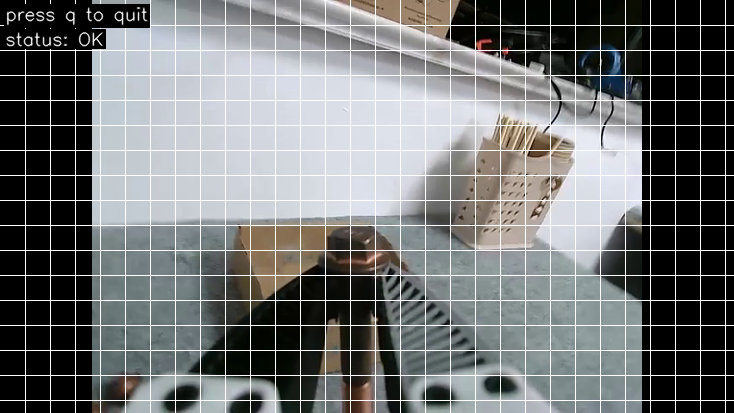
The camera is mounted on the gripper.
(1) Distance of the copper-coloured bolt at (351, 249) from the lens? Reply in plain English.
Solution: I'd say 11.7 cm.
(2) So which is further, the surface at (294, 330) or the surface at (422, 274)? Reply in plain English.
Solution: The surface at (422, 274), by depth.
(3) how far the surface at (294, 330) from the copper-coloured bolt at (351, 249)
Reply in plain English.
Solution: Around 3.0 cm, point to point.
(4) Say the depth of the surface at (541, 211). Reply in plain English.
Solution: 64.1 cm from the camera.
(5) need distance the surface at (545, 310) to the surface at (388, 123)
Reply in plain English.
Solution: About 32.8 cm, straight-line.
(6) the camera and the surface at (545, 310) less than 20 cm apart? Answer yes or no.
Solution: No.
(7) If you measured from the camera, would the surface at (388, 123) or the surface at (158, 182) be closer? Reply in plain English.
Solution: The closer one is the surface at (158, 182).
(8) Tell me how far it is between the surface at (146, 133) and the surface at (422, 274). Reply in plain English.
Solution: My estimate is 35.9 cm.
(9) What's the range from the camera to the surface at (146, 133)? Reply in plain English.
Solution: The camera is 41.0 cm from the surface at (146, 133).
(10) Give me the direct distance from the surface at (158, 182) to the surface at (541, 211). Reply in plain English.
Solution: It comes to 56.0 cm.
